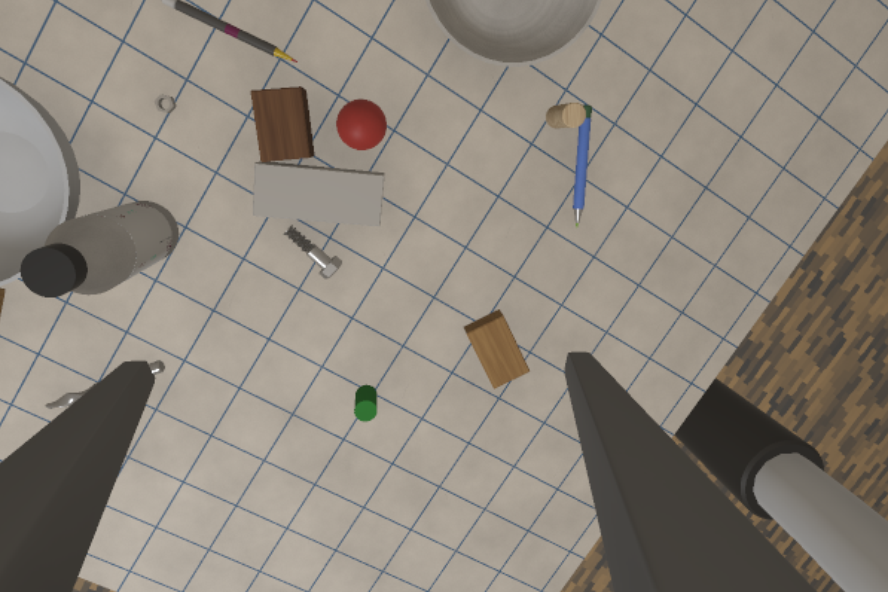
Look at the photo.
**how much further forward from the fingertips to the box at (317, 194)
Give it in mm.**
272 mm

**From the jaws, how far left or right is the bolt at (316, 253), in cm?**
left by 7.4 cm

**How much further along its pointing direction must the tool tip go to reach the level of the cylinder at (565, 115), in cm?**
30.1 cm

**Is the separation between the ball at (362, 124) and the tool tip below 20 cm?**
no

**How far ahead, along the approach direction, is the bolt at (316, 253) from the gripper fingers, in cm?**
26.1 cm

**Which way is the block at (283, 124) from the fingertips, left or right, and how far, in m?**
left by 0.089 m

